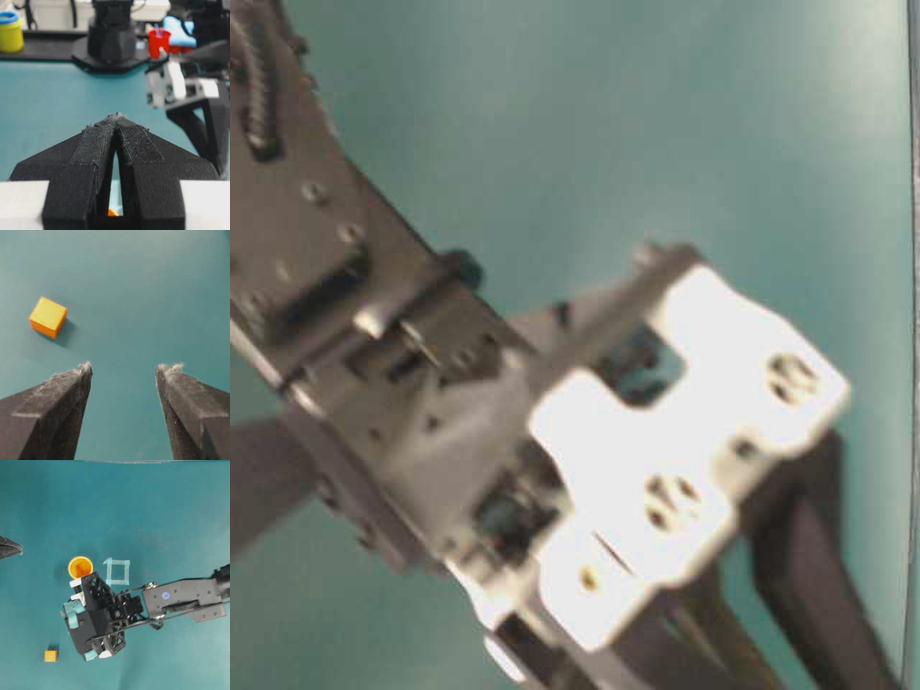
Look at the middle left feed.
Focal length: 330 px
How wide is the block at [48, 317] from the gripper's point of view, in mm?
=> It's about 31mm across.
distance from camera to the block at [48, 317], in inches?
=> Roughly 11.8in from the viewpoint.
